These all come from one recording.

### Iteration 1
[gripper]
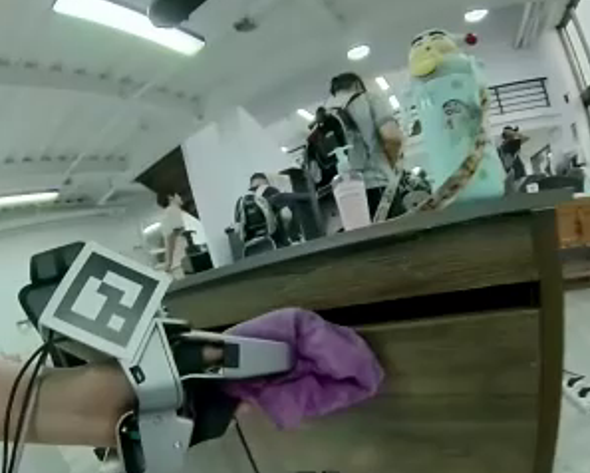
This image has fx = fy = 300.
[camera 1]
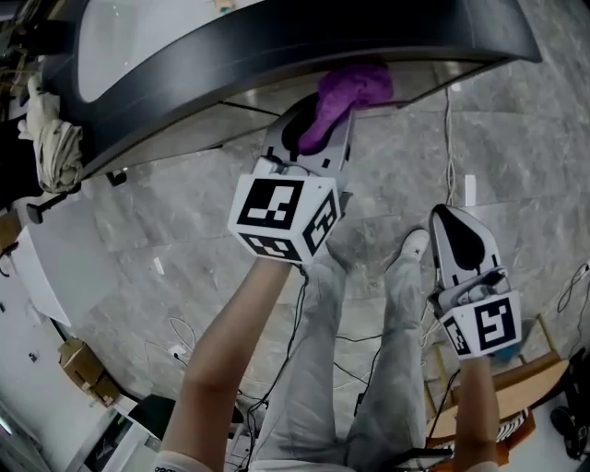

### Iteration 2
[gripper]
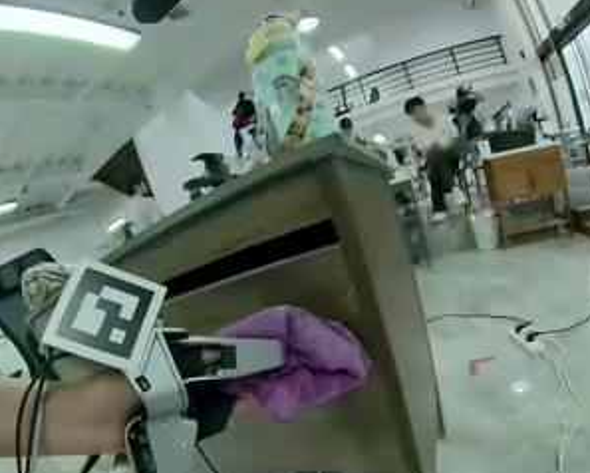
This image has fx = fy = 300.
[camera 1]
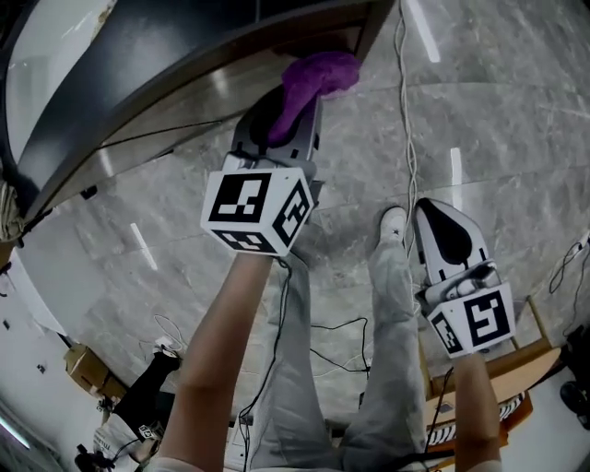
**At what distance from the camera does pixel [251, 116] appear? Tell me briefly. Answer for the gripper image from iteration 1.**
Depth: 390.4 centimetres.

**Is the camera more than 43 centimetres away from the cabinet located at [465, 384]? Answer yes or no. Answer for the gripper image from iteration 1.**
No.

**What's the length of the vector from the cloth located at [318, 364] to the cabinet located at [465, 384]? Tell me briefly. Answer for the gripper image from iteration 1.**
It comes to 13.6 centimetres.

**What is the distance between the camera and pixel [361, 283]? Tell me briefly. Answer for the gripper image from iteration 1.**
Around 25.8 centimetres.

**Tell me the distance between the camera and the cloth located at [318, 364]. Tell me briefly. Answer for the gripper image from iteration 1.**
24.8 centimetres or so.

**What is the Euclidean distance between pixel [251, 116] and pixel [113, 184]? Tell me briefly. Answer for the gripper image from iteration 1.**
Straight line: 256.7 centimetres.

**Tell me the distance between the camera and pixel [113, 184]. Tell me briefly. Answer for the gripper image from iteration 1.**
The camera is 472.7 centimetres from pixel [113, 184].

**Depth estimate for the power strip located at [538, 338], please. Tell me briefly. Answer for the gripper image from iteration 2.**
About 91.8 centimetres.

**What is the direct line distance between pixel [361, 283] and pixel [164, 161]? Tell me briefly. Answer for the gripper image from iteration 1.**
It's about 486.1 centimetres.

